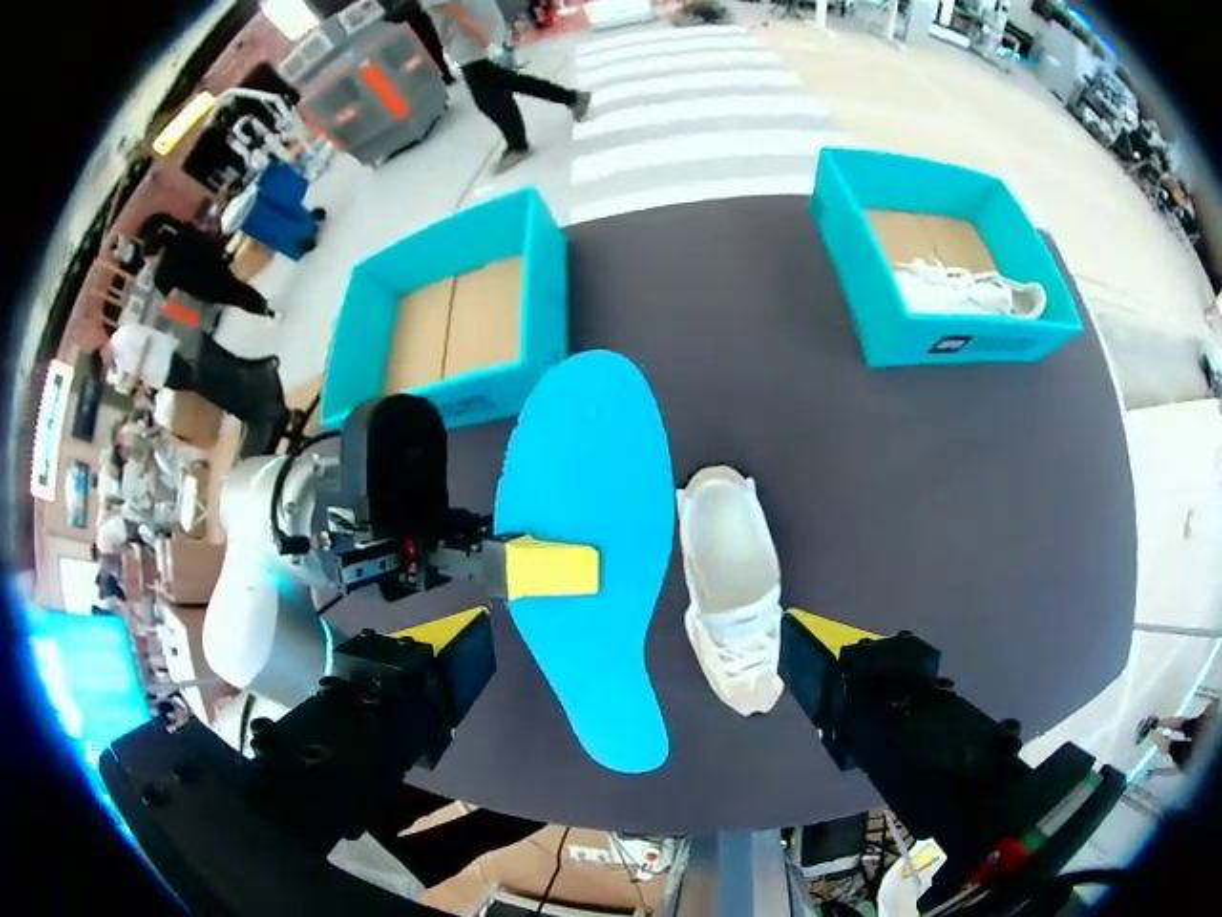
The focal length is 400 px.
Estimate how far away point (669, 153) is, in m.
1.50
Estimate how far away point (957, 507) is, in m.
0.41
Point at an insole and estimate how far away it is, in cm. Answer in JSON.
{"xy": [583, 516], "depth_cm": 17.8}
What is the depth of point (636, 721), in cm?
20.0
